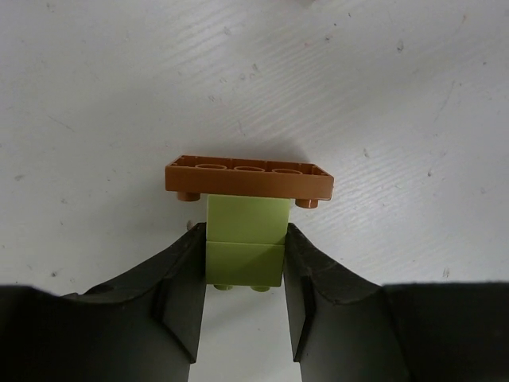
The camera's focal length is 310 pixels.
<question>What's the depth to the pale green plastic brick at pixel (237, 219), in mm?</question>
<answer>About 121 mm.</answer>
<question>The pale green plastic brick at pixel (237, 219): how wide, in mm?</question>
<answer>About 19 mm.</answer>
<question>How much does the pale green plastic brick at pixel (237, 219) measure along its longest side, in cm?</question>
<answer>About 3 cm.</answer>
